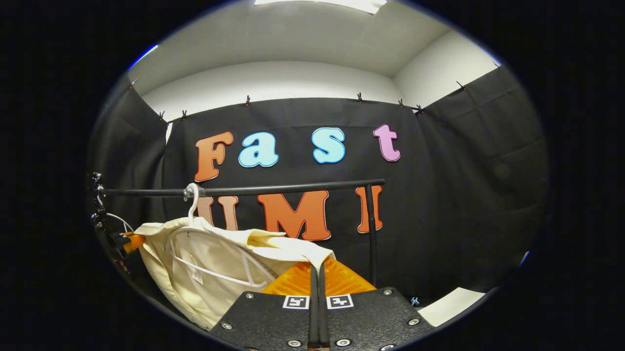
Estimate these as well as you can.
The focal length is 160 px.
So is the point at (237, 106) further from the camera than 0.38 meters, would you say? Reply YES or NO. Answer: YES
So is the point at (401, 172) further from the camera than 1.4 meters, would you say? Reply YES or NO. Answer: NO
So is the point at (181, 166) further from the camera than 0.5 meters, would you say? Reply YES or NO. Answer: YES
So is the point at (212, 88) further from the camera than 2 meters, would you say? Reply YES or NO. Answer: NO
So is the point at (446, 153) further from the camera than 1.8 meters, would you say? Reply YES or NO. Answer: NO
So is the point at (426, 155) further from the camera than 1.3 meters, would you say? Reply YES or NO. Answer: NO
